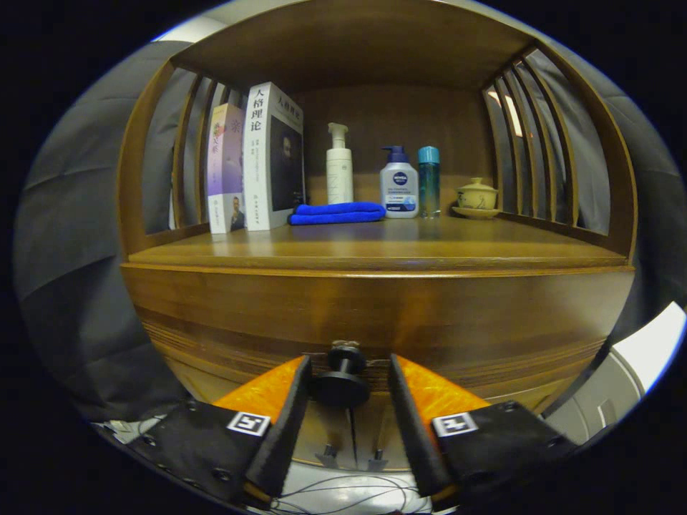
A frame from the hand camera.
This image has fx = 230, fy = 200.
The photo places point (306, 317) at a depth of 14.9 cm.
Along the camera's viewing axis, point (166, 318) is 17.8 cm out.
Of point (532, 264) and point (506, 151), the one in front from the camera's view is point (532, 264).
